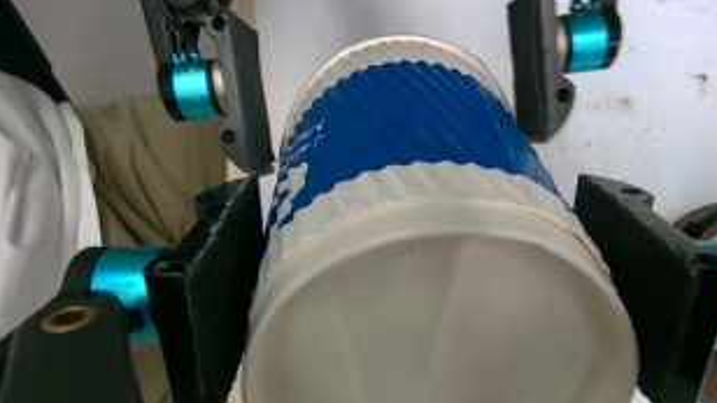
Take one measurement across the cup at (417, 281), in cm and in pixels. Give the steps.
Real size ≈ 5.3 cm
Opposite edges: (263, 259), (625, 311)
Size in pixels = √((625 − 263)² + (311 − 259)²) = 366 px
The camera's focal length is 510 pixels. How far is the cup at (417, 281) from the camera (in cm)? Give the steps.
Distance = focal length × real size ÷ size in pixels = 510 × 5.3 ÷ 366 = 7.4 cm
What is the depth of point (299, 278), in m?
0.066
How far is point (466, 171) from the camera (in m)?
0.074
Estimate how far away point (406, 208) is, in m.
0.066
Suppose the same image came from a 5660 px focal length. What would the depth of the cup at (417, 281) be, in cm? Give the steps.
Distance = focal length × real size ÷ size in pixels = 5660 × 5.3 ÷ 366 = 82.0 cm
